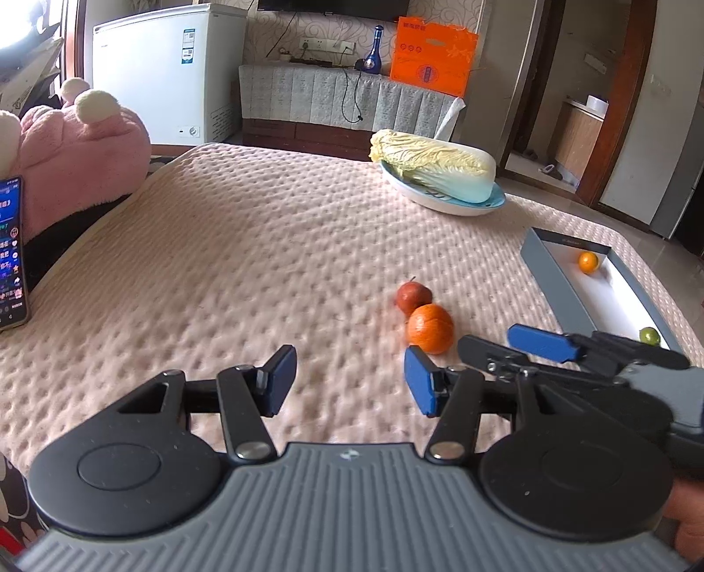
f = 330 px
How much farther from the camera is the spot at pixel x=364, y=21 than the spot at pixel x=279, y=330?

1.309 meters.

Along the viewing direction, how far away is the spot at pixel x=153, y=177?

0.392 meters.

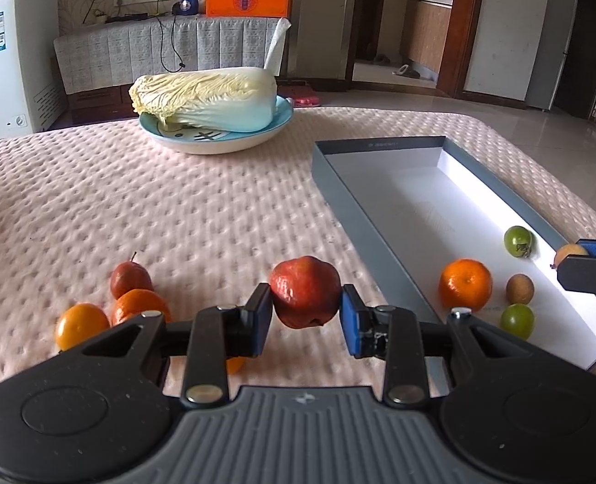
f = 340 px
How much farther from the camera is the spot at pixel x=410, y=286 than the spot at pixel x=291, y=325?

0.049 meters.

Along the viewing direction, how far away is the spot at pixel x=319, y=8?

1.712 meters.

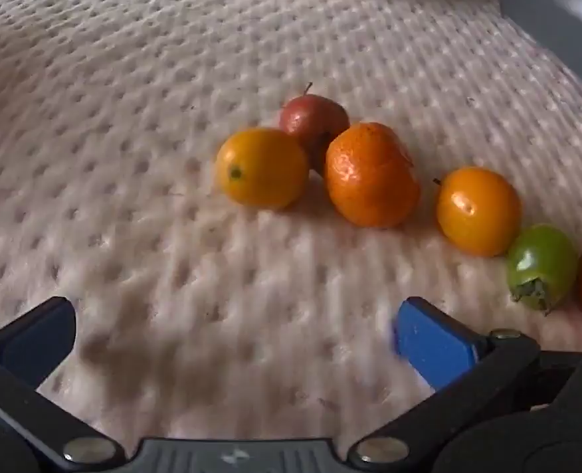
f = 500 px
How much farther from the camera is the spot at pixel x=490, y=43 than the spot at pixel x=413, y=199?

0.117 meters.

Along the viewing direction, how far away is the spot at pixel x=70, y=136?

0.228 meters.

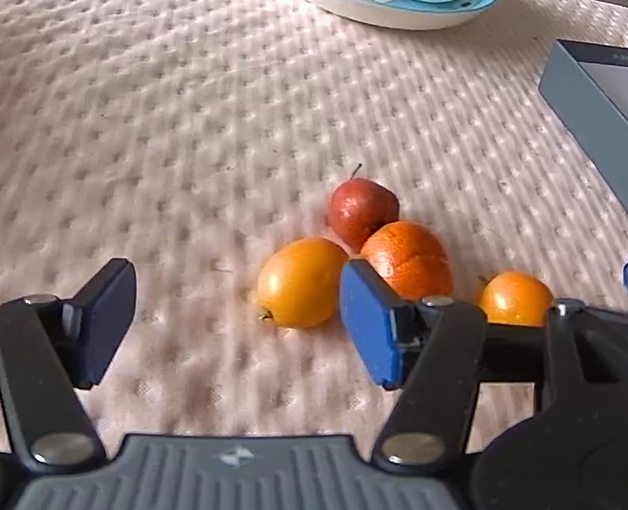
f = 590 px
How much farther from the camera is the spot at pixel x=509, y=31 than the spot at pixel x=620, y=185?

0.134 meters.

Along the viewing direction, how far away is the spot at pixel x=363, y=90?

0.349 meters.

